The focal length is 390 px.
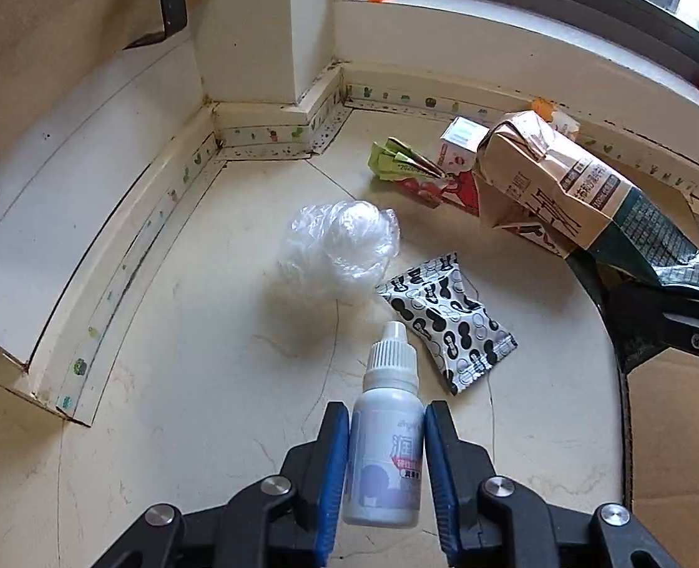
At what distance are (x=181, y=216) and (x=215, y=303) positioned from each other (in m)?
0.090

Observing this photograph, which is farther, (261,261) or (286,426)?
(261,261)

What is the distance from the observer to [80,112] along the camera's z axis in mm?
169

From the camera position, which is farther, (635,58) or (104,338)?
(635,58)

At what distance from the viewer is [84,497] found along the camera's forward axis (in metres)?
0.158

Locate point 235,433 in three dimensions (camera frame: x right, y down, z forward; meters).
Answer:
(-0.061, 0.077, 0.186)

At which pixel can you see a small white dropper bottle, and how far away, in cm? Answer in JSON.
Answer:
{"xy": [386, 444], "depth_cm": 10.5}

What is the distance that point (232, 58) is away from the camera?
268 millimetres

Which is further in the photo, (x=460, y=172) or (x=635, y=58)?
(x=635, y=58)

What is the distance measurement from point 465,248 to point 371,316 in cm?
8.6

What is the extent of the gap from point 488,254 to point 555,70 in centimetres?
22.5

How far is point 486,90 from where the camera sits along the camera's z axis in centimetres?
33.3

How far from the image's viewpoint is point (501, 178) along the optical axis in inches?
5.06

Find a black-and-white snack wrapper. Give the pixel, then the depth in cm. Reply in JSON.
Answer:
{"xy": [448, 321], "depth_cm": 20.0}

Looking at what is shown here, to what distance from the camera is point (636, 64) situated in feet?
0.919

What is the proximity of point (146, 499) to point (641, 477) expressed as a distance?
11.10 inches

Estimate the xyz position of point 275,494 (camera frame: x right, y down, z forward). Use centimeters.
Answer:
(-1.7, 4.6, 7.4)

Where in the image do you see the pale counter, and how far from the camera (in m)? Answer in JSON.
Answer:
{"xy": [182, 457], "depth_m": 0.177}

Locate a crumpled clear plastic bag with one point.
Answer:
[342,243]

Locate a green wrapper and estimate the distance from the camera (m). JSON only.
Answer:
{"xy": [394, 158], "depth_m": 0.255}

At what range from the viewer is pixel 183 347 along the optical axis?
21.4 cm

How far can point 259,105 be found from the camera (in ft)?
0.983
